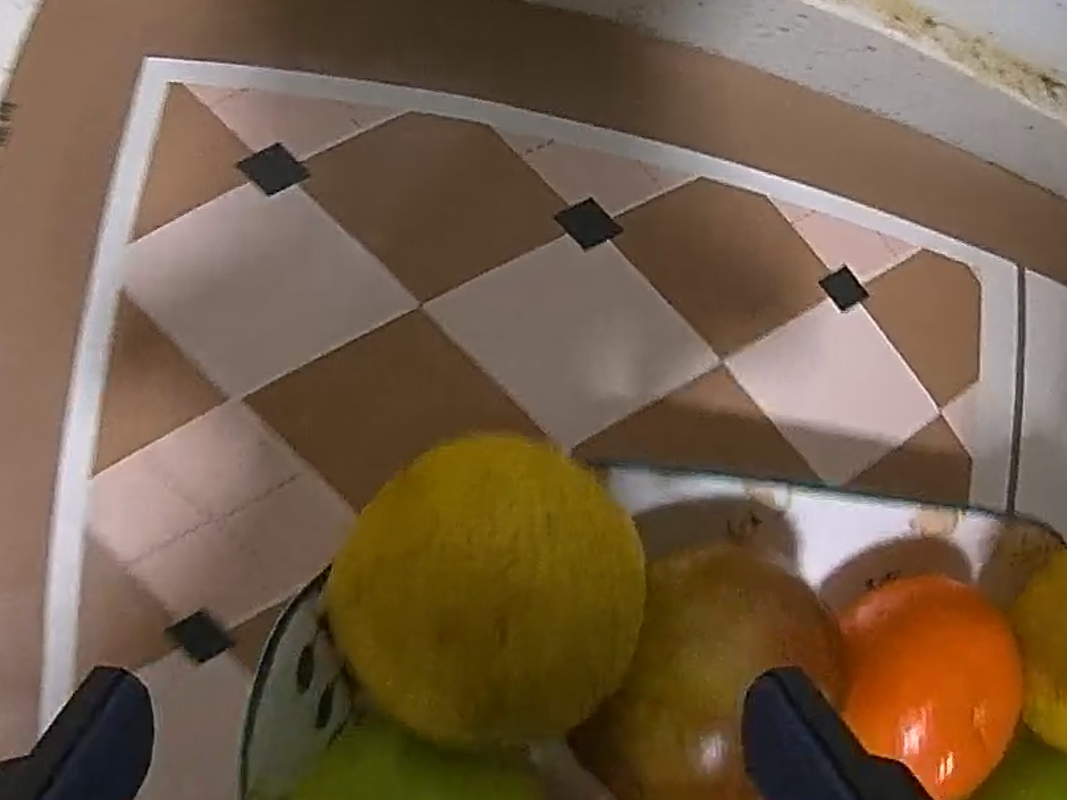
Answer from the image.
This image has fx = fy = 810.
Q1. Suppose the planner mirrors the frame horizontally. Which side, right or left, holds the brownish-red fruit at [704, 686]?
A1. left

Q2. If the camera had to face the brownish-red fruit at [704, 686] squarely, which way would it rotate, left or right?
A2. right

